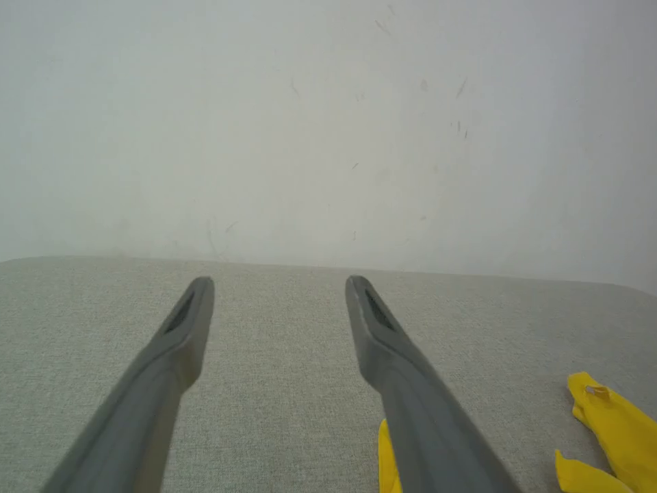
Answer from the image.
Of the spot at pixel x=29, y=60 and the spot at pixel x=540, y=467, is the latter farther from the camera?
no
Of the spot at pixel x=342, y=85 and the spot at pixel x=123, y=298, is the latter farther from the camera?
no
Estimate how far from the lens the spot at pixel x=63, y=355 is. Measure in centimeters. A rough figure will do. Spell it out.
twenty-five centimetres
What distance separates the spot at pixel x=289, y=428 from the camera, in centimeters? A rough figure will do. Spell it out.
twenty-three centimetres
